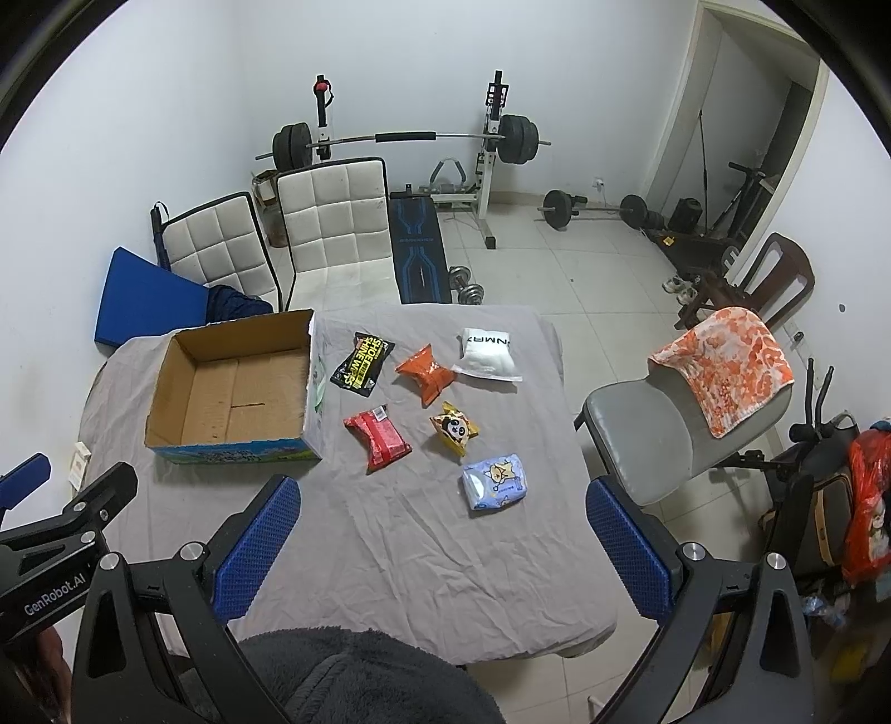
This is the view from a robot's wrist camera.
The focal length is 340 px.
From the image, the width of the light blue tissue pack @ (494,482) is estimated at 9.9 cm.
